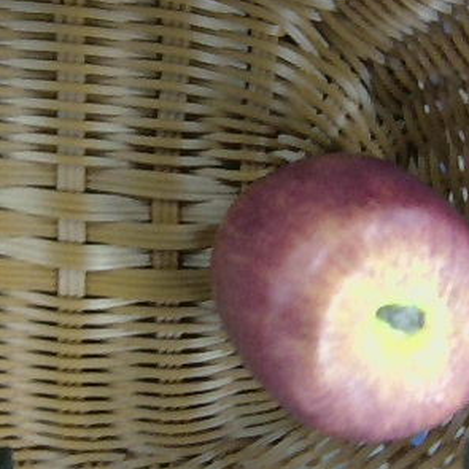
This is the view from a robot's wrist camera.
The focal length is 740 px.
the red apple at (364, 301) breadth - 3.1 inches
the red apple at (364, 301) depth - 6.9 inches
